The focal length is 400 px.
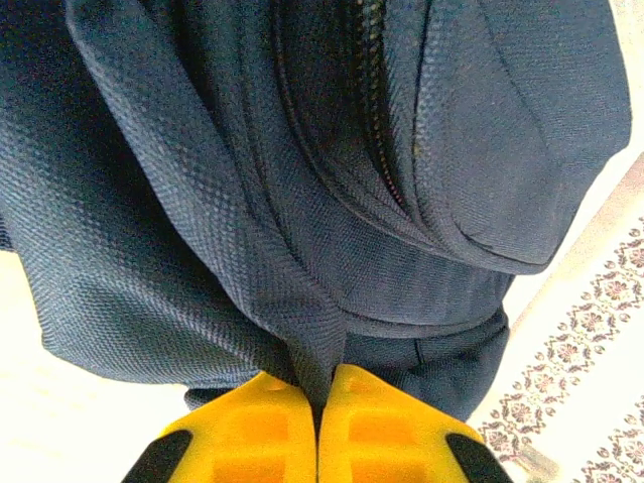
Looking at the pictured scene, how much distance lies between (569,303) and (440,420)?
682 millimetres

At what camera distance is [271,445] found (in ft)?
0.21

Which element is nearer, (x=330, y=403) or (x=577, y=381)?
(x=330, y=403)

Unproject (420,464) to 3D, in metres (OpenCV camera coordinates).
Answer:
(0.015, 0.033, 0.058)

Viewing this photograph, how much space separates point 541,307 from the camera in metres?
0.65

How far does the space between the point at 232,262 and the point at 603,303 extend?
704 mm

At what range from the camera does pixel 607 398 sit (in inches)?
22.54

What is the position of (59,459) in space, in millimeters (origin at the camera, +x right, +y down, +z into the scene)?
(-128, 106, 188)

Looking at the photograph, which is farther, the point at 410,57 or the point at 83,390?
the point at 83,390

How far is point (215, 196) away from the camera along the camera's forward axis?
0.07m

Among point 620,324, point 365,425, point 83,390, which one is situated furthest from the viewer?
point 620,324

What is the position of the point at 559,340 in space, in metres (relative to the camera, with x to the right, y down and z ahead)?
(0.377, 0.156, 0.627)

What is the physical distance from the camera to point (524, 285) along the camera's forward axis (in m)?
0.54

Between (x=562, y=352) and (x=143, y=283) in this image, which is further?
(x=562, y=352)

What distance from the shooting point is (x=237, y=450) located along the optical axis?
2.40 inches

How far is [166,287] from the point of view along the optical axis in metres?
0.08

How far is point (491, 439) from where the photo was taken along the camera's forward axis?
0.64 meters

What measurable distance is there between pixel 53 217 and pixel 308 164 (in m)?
0.06

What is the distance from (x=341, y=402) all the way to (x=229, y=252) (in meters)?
0.04

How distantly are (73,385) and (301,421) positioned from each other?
0.15 metres

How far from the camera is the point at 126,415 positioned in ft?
0.66

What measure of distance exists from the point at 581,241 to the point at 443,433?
711 millimetres

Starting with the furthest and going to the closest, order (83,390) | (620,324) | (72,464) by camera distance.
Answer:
(620,324), (72,464), (83,390)
